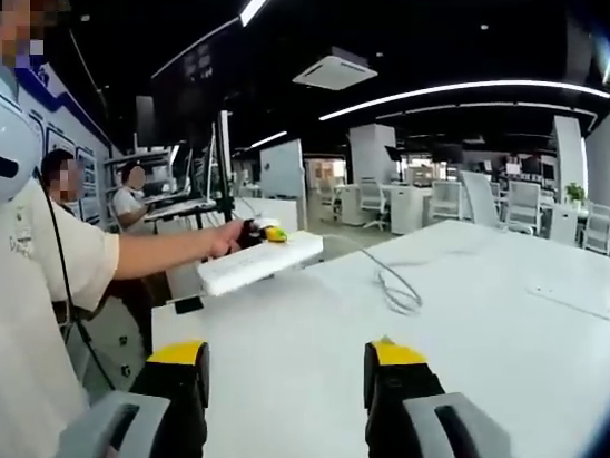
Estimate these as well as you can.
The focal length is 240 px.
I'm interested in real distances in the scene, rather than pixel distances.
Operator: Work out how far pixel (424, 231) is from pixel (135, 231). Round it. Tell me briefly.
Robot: Close to 2.1 m.
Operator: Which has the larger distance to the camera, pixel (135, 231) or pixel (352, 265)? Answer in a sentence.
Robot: Pixel (135, 231) sits farther back.
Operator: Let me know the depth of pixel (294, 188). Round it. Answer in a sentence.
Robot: Pixel (294, 188) sits about 2.5 m away.
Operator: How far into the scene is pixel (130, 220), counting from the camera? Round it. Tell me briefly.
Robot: Depth: 1.6 m.
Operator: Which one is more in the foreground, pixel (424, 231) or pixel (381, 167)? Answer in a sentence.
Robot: Pixel (424, 231) is in front.
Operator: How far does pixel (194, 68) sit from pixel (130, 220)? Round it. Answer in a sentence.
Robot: The distance is about 1.5 m.
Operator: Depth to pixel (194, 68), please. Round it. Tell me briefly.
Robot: Somewhere near 0.7 m.
